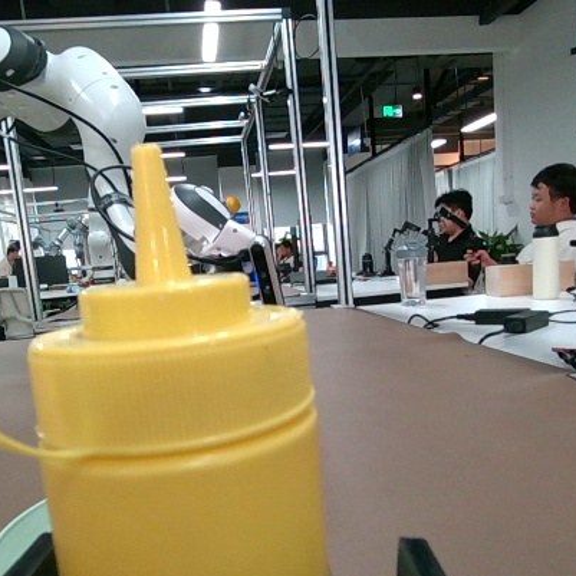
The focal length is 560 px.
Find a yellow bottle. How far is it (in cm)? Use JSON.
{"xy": [188, 530], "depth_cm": 10.2}
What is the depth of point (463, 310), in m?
1.437
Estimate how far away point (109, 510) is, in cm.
10.3
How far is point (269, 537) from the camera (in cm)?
10.9
